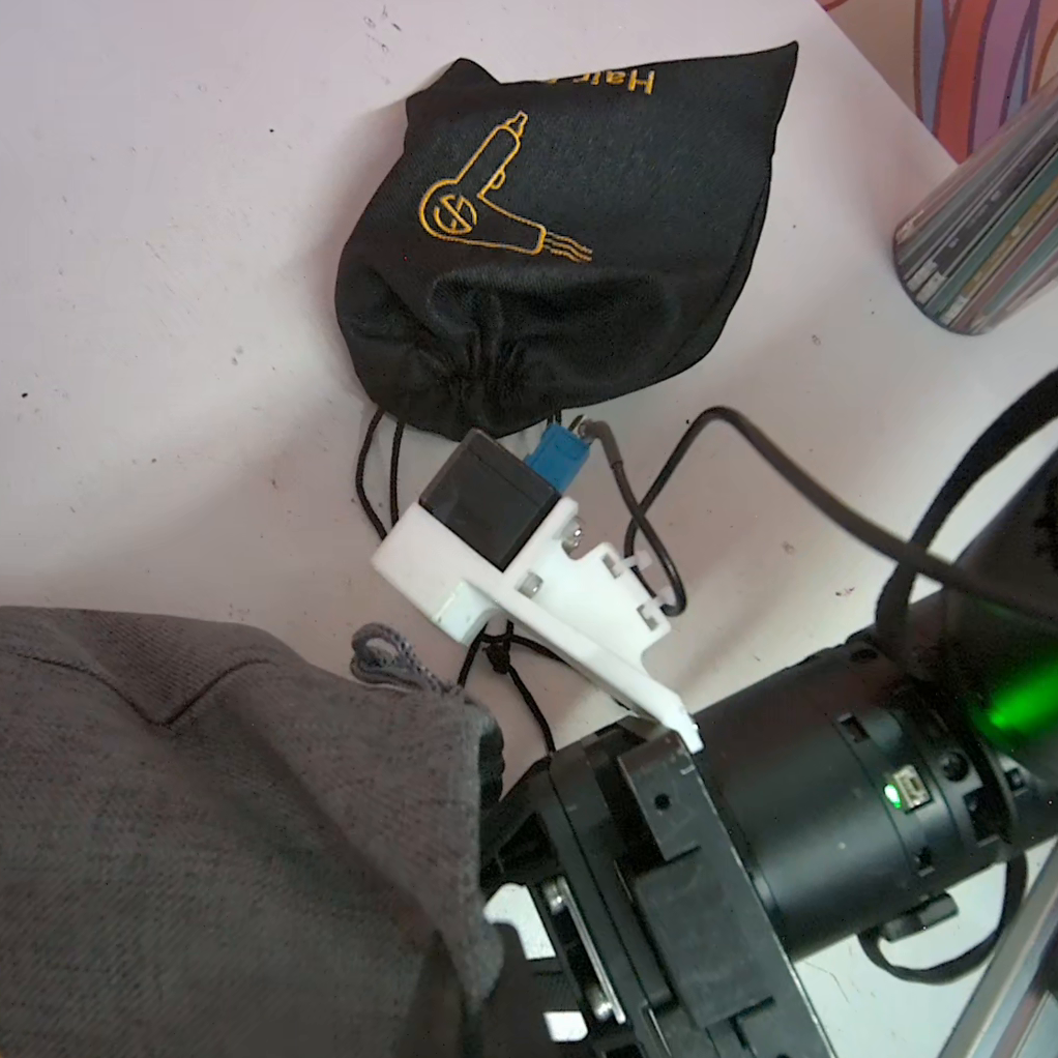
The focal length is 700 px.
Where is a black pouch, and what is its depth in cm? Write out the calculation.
Pixel: (551, 244)
Opposite edges: (342, 254), (758, 234)
Span in pixels = √((758 − 342)² + (254 − 234)²) = 416 px
Real span ≈ 18.1 cm
Depth = focal length × real span / span in pixels = 700 × 18.1 / 416 = 30.5 cm
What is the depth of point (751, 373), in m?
0.37
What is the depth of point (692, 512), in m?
0.34
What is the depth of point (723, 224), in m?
0.30
